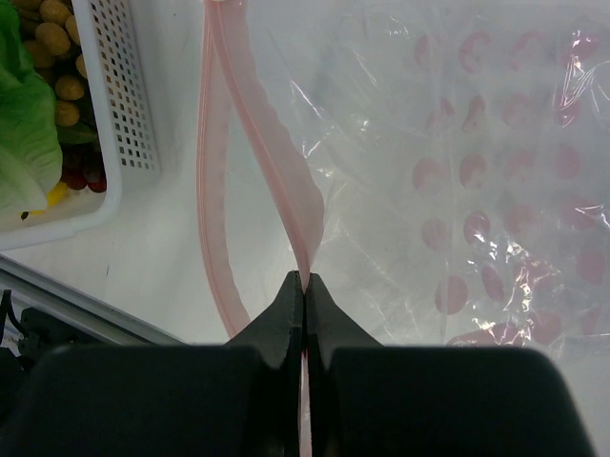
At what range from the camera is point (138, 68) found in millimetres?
389

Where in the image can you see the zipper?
(272, 157)

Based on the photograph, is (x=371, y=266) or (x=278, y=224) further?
(x=278, y=224)

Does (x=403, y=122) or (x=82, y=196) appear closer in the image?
(x=403, y=122)

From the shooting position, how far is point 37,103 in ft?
0.879

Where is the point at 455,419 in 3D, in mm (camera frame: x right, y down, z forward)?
(12, 15, 30)

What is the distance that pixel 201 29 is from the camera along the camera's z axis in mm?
373

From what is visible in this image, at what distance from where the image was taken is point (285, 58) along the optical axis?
0.348 m

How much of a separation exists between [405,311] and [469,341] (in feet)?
0.196

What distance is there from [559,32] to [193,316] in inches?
16.80

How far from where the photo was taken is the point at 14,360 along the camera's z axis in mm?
398

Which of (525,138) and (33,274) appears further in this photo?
(33,274)

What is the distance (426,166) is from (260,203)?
0.532ft

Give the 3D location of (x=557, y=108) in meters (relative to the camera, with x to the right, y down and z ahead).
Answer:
(0.192, -0.097, 0.286)

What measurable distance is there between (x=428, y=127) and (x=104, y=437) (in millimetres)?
327

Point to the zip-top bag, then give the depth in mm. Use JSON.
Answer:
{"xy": [457, 190], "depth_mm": 313}

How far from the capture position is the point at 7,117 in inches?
9.97

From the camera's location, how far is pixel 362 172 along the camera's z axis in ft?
1.095

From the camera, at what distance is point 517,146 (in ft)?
0.975
